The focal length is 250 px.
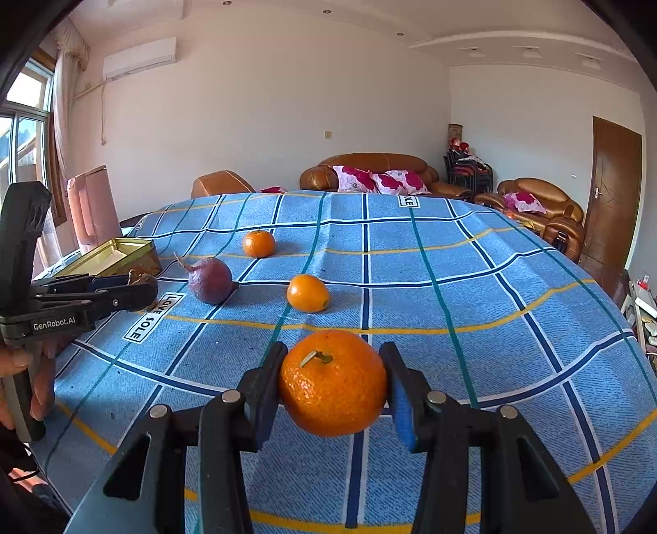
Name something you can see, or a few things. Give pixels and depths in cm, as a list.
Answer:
- stemmed tangerine (334, 382): 8.3 cm

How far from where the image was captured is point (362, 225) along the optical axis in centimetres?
39.6

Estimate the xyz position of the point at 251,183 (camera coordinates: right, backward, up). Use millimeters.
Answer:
(-859, -2488, 1071)

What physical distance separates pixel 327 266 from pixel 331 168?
2.544m

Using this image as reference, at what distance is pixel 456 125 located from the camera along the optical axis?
3418 mm

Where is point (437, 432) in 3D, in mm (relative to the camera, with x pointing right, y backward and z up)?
(30, -57, -42)

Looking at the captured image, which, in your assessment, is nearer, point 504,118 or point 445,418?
point 445,418

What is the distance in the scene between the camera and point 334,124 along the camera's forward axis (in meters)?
2.624

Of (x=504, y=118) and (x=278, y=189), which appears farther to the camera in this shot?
(x=504, y=118)

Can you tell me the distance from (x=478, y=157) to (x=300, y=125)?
2953 millimetres

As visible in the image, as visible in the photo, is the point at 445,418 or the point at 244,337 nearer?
the point at 445,418

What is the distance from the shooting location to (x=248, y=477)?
0.103 meters

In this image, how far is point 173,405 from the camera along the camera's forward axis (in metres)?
0.141

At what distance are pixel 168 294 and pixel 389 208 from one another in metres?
0.364

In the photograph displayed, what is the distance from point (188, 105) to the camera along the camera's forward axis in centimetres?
174.1

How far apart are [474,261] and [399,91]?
3813 millimetres

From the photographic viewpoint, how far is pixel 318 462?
0.115 meters

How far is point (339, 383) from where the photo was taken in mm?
83
